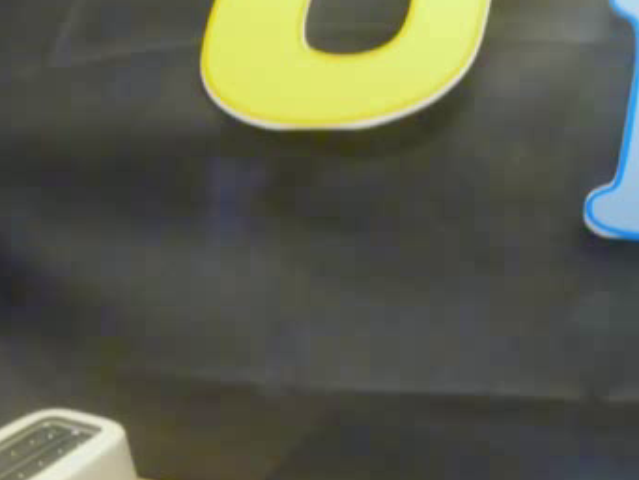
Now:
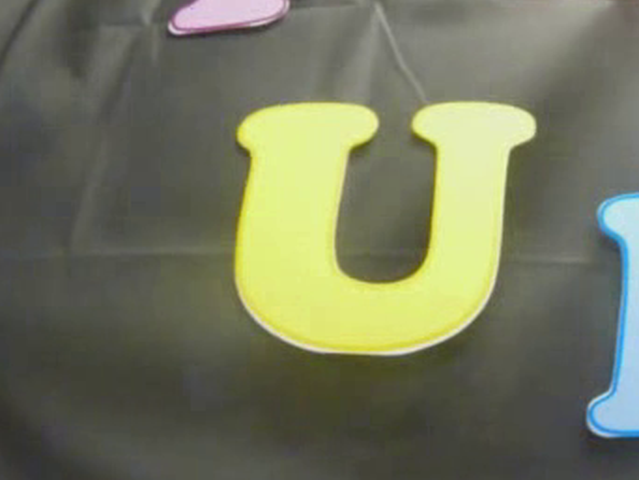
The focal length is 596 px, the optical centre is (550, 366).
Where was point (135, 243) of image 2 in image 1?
[113, 50]
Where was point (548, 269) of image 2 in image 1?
[547, 48]
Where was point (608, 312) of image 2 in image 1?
[616, 96]
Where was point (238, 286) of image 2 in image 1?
[202, 70]
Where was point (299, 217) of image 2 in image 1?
[272, 1]
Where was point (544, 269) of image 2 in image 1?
[543, 48]
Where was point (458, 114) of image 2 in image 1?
out of view
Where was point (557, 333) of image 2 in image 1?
[556, 120]
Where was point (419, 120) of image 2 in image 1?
out of view
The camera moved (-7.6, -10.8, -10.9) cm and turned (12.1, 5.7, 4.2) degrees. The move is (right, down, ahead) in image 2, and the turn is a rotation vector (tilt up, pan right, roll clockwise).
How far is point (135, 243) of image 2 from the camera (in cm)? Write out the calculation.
Same point in image 1: (113, 50)
Lens distortion: too large to triangulate
Estimated depth ≈ 58.8 cm
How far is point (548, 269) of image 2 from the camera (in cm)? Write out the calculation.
Same point in image 1: (547, 48)
Lens distortion: too large to triangulate
Estimated depth ≈ 66.2 cm
